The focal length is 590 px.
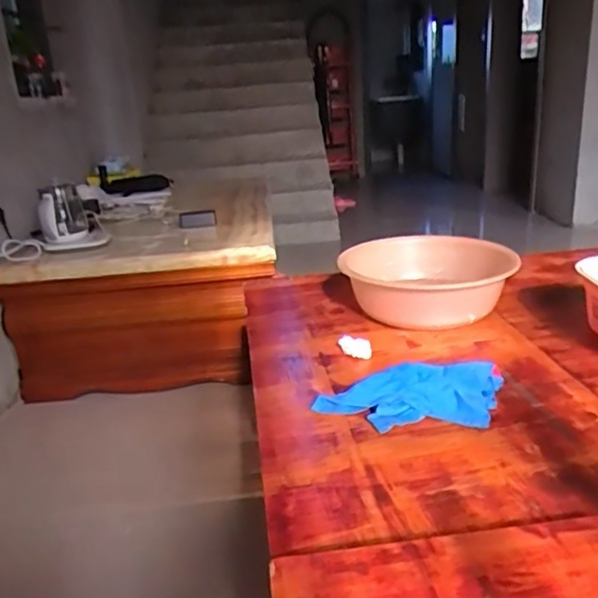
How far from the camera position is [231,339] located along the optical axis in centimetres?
191.9

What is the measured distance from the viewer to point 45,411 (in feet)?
6.546

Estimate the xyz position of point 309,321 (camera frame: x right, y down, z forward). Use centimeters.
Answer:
(1.9, 4.4, 113.3)

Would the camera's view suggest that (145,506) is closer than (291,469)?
No

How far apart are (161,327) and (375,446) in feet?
4.252

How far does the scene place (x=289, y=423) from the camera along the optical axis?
2.629ft

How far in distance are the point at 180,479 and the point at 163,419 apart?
208 millimetres

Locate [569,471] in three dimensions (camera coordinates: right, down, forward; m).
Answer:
(0.306, 0.195, 0.666)

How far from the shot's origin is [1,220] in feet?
6.586

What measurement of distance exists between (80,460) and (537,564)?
1751mm

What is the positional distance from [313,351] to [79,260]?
113.0 cm

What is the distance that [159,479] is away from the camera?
6.364ft

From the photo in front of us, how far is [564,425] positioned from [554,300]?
55.3 centimetres

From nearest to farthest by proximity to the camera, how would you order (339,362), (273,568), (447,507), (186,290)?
1. (273,568)
2. (447,507)
3. (339,362)
4. (186,290)

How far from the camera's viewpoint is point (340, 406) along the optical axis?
810mm

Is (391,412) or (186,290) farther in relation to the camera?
(186,290)

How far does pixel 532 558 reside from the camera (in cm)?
52.9

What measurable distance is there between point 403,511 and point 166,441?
147.8 centimetres

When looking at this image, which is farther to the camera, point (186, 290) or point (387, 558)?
point (186, 290)

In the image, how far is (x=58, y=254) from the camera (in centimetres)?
193.8

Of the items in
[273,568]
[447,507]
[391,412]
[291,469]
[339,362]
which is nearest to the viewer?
[273,568]

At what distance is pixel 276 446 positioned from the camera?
2.460 feet

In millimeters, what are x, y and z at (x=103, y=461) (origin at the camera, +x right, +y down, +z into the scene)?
(-652, 544, 1966)
